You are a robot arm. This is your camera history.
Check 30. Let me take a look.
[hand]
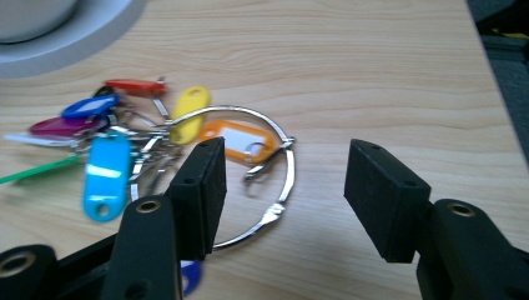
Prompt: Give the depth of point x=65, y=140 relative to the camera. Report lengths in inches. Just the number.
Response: 6.5

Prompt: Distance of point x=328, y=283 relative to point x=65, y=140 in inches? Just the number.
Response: 6.7

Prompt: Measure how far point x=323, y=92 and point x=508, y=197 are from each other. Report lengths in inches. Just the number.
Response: 4.4

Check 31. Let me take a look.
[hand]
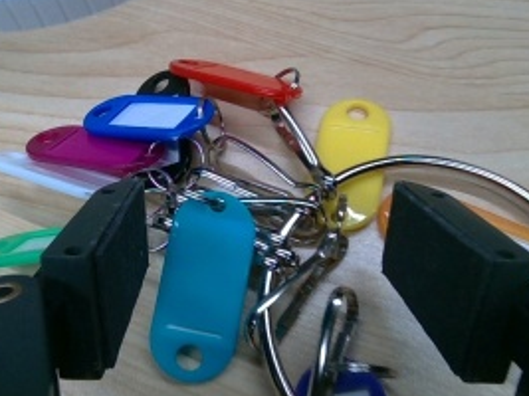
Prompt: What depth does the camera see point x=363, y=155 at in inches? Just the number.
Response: 5.3

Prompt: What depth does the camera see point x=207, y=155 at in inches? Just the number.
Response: 5.2

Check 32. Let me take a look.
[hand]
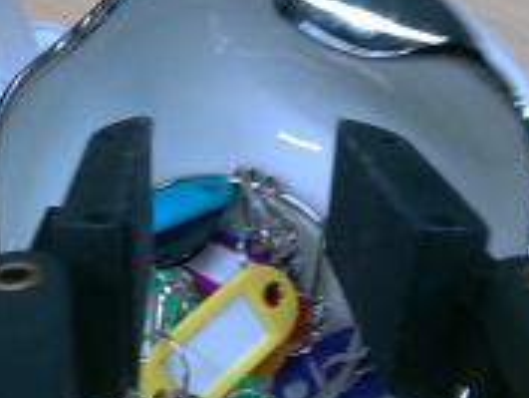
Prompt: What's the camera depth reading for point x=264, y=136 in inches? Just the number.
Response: 7.9

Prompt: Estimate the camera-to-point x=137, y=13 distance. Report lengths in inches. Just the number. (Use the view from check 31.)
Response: 6.8

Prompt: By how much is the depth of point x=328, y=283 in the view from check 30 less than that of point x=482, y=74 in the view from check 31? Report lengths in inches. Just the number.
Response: 1.3

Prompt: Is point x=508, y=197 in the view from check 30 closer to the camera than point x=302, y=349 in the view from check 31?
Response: No.

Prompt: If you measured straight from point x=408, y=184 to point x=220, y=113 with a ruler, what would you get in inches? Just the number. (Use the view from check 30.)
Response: 5.1

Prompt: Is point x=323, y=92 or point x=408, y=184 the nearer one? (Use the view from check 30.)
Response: point x=408, y=184

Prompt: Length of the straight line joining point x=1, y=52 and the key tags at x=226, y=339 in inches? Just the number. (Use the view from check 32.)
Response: 6.0

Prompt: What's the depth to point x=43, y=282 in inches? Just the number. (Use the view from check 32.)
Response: 2.7

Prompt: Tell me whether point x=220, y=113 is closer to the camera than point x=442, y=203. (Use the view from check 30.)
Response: No.

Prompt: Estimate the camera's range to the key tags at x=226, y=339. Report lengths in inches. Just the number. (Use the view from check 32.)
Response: 6.5

